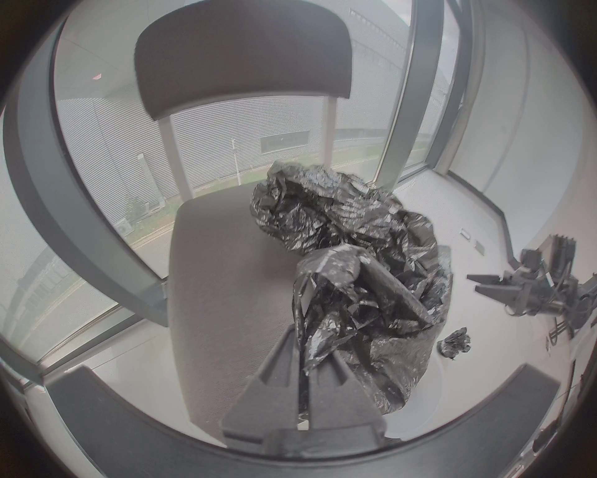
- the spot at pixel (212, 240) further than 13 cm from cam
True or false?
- True.
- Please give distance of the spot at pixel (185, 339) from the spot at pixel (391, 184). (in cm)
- 129 cm.
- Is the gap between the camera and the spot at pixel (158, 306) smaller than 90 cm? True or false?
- True.
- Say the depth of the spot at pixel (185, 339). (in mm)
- 122 mm.
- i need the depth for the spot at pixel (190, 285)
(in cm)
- 16 cm.
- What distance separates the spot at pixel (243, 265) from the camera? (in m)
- 0.18 m.
